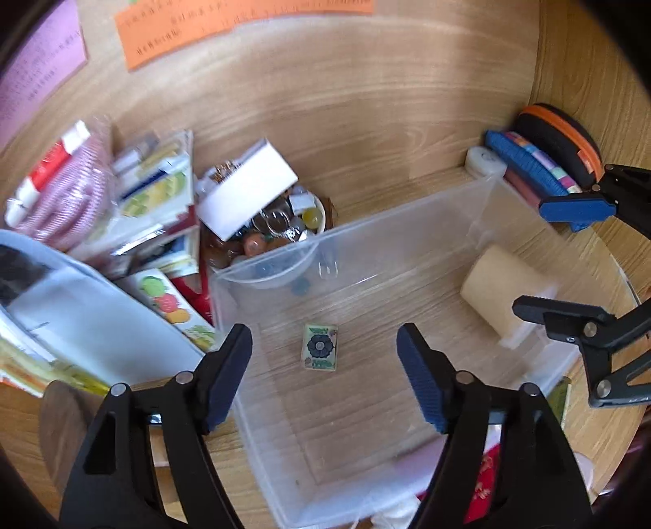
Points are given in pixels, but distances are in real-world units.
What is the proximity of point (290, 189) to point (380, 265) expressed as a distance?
104 mm

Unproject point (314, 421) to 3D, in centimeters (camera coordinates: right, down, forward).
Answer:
(-0.8, 11.6, 15.9)

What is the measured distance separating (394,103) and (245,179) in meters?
0.18

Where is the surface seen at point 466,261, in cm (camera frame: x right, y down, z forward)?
(14.1, -0.3, 22.3)

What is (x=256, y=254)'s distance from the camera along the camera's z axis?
17.8 cm

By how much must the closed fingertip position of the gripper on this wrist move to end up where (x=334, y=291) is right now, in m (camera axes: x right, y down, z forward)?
(0.008, -0.010, 0.090)

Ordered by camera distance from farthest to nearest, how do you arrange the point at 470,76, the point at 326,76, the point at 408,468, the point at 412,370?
the point at 470,76, the point at 326,76, the point at 408,468, the point at 412,370

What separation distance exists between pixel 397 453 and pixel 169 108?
1.037 ft

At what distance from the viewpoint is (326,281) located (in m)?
0.22

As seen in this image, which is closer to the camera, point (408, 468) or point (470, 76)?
point (408, 468)

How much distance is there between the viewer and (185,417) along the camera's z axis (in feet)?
0.18

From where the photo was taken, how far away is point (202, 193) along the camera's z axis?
6.25 inches

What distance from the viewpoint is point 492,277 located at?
147 mm

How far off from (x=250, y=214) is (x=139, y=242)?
8.2 cm

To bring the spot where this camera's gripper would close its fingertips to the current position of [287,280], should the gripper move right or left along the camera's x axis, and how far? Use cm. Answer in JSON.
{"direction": "left", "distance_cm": 3.0}

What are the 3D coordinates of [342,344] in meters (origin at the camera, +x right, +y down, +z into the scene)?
(0.014, 0.065, 0.194)

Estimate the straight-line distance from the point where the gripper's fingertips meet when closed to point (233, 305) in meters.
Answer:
0.07

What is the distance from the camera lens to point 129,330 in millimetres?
129

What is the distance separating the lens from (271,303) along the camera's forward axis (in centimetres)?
21.1

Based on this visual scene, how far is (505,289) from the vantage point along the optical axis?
0.14 m

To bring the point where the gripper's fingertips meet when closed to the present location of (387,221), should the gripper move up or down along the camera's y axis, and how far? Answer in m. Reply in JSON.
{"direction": "up", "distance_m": 0.065}

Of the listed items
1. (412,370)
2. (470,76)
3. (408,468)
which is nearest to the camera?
(412,370)

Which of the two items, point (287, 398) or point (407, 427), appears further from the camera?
point (287, 398)

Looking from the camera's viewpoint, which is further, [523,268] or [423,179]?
[423,179]

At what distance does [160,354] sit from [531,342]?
1.056 feet

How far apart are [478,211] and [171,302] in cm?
27.6

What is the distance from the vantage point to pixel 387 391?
167 millimetres
